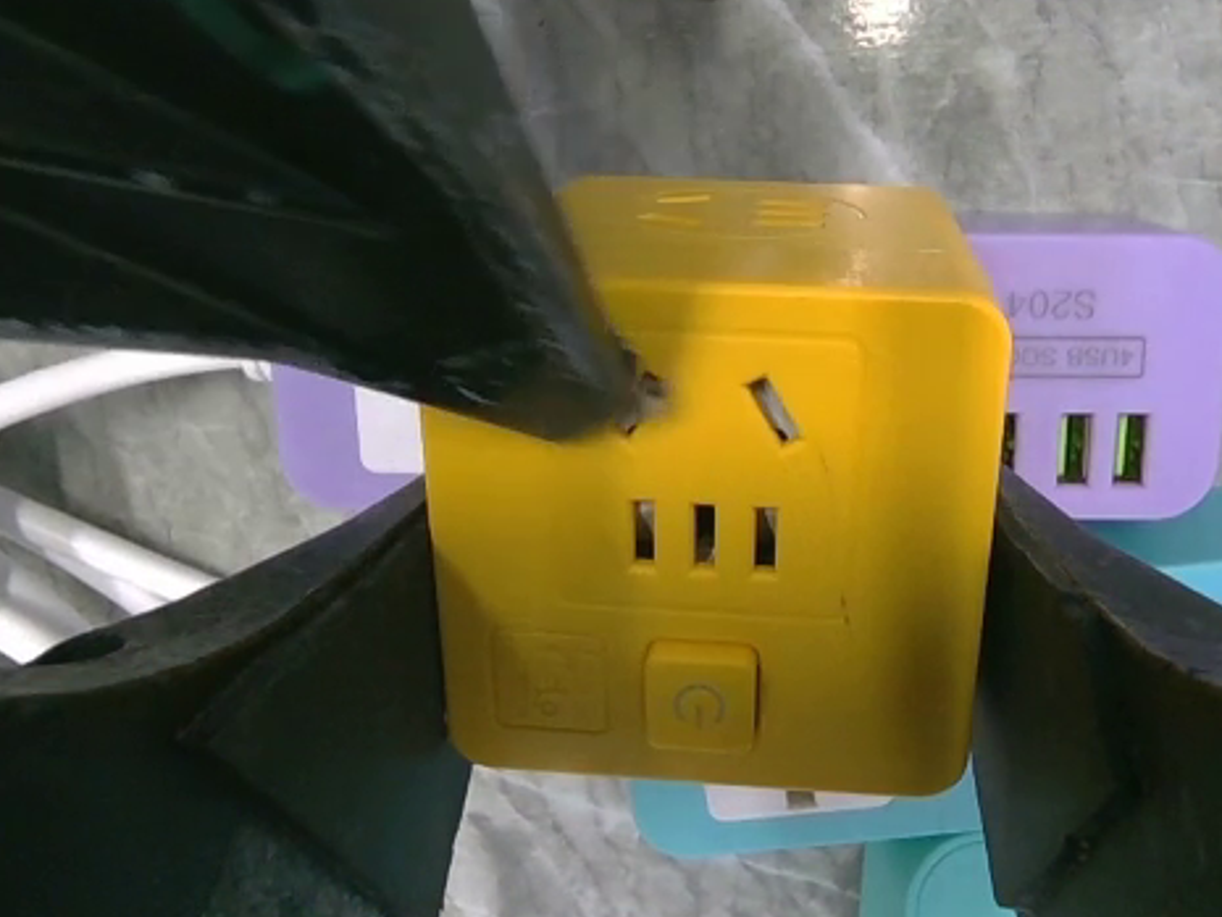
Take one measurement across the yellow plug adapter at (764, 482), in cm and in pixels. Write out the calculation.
True size ≈ 5.7 cm
Edge pixels: (426, 462), (990, 497)
Size in the image = √((990 − 426)² + (497 − 462)²) = 565 px
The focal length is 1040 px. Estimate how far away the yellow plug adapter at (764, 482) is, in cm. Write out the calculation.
Depth = focal length × true size / size in the image = 1040 × 5.7 / 565 = 10.5 cm
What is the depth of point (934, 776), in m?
0.11
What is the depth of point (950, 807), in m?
0.19
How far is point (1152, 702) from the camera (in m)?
0.07
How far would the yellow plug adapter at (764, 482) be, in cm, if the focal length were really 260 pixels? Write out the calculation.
Depth = focal length × true size / size in the image = 260 × 5.7 / 565 = 2.6 cm
